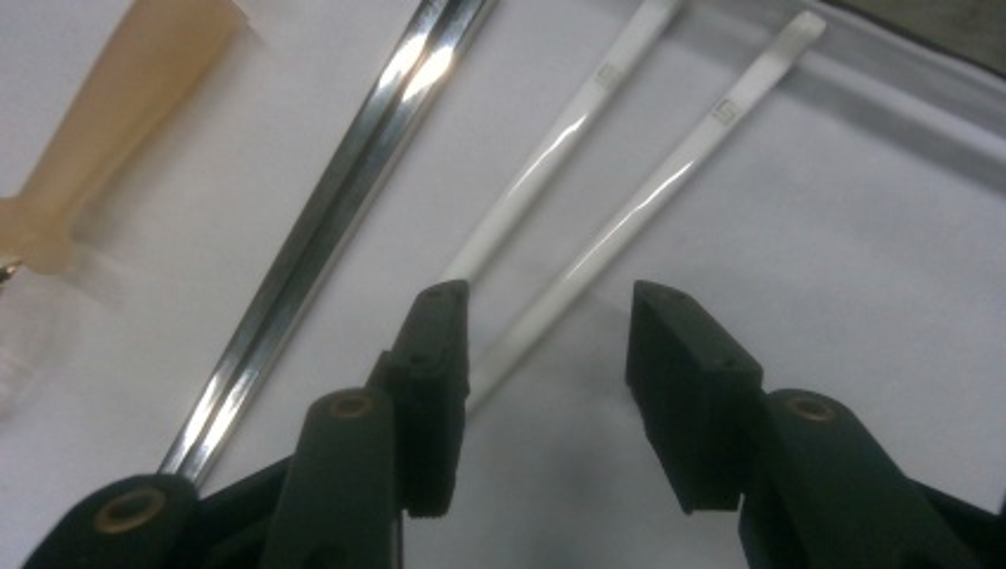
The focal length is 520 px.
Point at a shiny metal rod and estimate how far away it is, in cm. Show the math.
Pixel: (364, 171)
Edge pixels: (300, 220), (342, 246)
Apparent size = √((342 − 300)² + (246 − 220)²) = 49 px
Physical size ≈ 1.3 cm
Depth = focal length × physical size / apparent size = 520 × 1.3 / 49 = 13.8 cm
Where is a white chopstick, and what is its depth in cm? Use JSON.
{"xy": [798, 36], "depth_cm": 12.1}
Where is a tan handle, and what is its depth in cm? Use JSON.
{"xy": [169, 39], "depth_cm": 11.8}
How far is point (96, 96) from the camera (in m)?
0.123
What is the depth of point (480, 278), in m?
0.124
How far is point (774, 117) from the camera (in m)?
0.120
